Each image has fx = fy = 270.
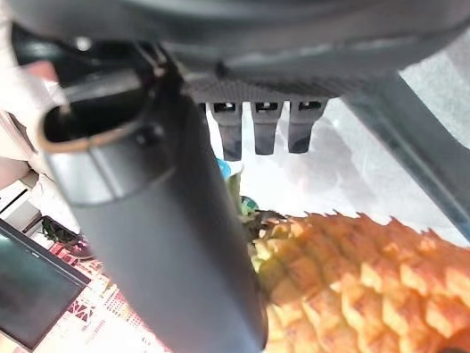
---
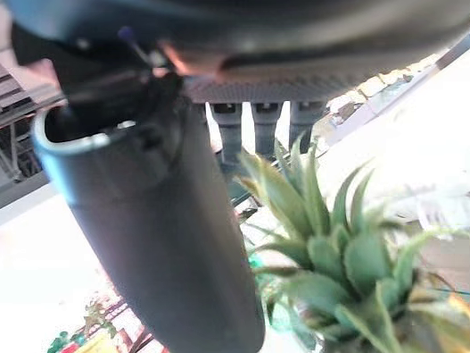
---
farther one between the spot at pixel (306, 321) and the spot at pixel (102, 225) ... the spot at pixel (306, 321)
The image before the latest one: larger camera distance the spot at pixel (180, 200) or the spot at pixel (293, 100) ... the spot at pixel (293, 100)
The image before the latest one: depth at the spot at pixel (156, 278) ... 6.8 centimetres
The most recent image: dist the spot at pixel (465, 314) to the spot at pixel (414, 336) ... 2.4 centimetres
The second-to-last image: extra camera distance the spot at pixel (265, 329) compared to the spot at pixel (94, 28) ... 5.8 centimetres
